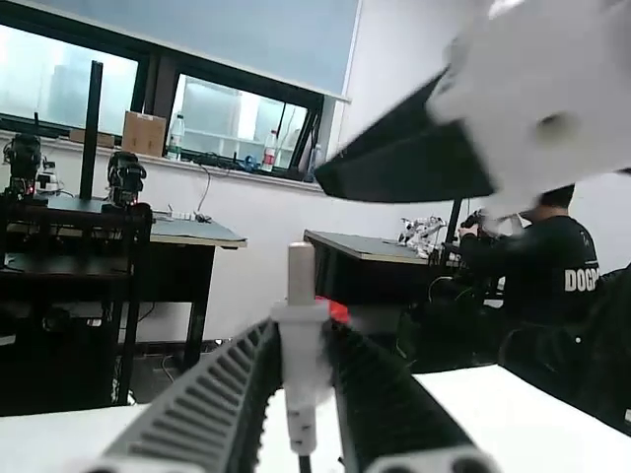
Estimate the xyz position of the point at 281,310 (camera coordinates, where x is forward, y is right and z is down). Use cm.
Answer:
(11.8, -0.7, 2.1)

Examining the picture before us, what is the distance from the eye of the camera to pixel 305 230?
2.295m

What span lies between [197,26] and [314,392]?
2.040m

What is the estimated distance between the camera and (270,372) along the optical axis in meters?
0.111

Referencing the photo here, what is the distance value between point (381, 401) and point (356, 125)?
2.317 m

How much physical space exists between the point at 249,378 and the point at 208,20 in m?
2.068

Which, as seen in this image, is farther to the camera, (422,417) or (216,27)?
(216,27)

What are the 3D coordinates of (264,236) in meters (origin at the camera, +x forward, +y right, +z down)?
(2.210, -0.206, 0.023)

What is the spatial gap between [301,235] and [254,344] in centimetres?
218.0

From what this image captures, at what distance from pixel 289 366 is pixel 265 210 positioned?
2.079m

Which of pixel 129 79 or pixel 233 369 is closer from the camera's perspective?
pixel 233 369

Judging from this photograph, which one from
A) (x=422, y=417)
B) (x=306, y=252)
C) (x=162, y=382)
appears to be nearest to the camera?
(x=422, y=417)

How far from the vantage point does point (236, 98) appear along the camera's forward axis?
2.146 m

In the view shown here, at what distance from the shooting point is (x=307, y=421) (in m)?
0.121

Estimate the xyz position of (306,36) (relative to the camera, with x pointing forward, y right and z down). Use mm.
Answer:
(2093, 0, -913)

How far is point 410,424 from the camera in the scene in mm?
85

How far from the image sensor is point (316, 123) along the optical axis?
232.1 cm

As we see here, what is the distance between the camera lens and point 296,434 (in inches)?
4.81

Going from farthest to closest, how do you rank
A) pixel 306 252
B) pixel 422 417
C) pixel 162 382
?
pixel 162 382
pixel 306 252
pixel 422 417

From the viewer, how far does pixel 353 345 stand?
0.360 ft

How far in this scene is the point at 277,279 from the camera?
2.284m

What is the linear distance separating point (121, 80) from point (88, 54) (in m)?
0.153

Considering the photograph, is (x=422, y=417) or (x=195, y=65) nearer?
(x=422, y=417)
